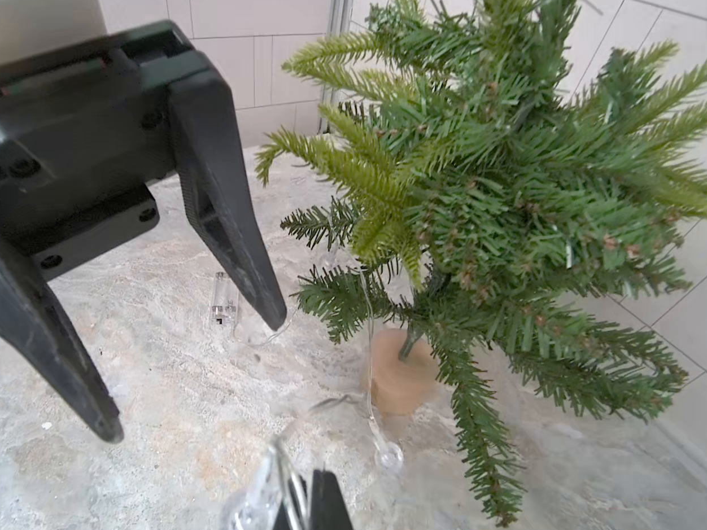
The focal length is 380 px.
Are the camera and the point at column 443, row 184 separated by more than 140 mm?
yes
What's the spatial distance between the point at column 569, row 506 and the point at column 443, row 184? Report lengths in mm. Reply in plain English.
Somewhere around 352 mm.
The point at column 65, row 53 further away than the point at column 569, row 506?
no
Give me the depth of the point at column 143, row 166. Report lengths in mm. Reply in plain English.
That's 134 mm.
